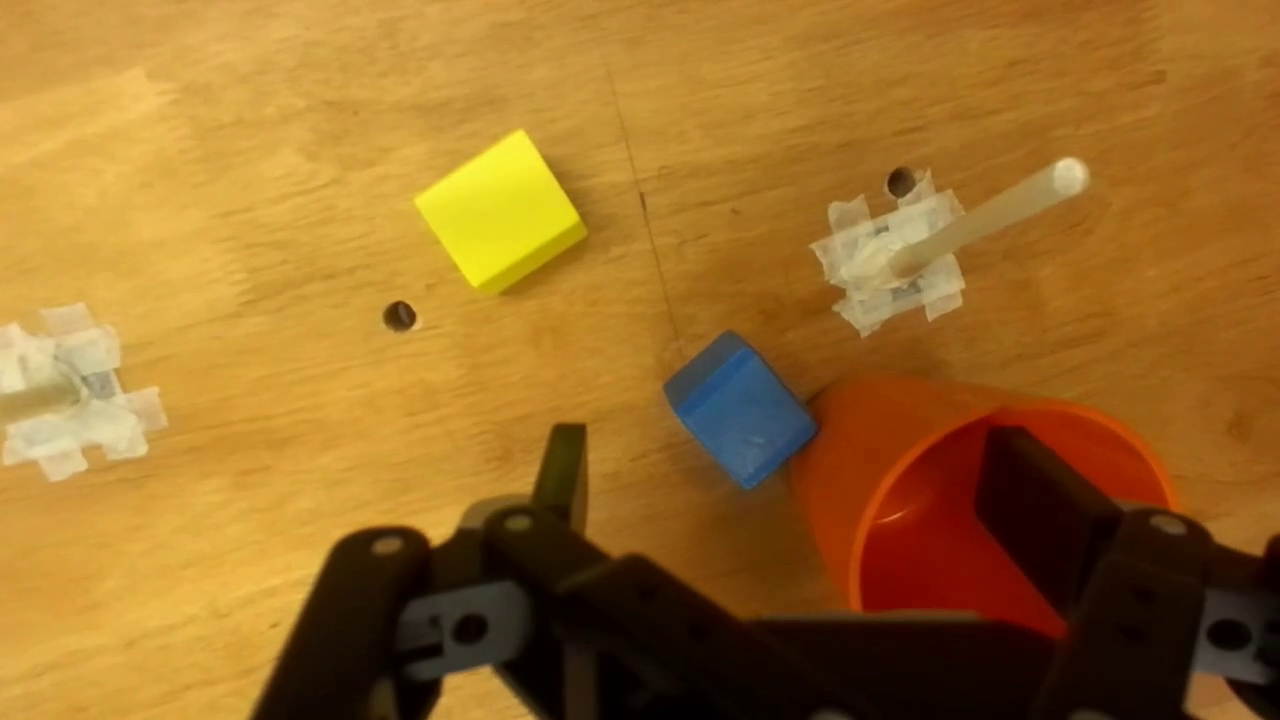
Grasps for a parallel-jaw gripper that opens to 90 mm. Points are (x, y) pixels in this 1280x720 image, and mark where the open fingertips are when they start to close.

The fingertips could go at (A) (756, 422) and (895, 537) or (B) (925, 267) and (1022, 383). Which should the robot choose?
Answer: A

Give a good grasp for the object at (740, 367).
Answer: [[803, 382], [903, 495]]

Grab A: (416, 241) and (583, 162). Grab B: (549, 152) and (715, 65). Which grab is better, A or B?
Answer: A

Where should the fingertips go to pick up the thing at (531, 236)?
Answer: [[429, 270], [592, 163]]

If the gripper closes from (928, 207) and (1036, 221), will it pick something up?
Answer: Yes

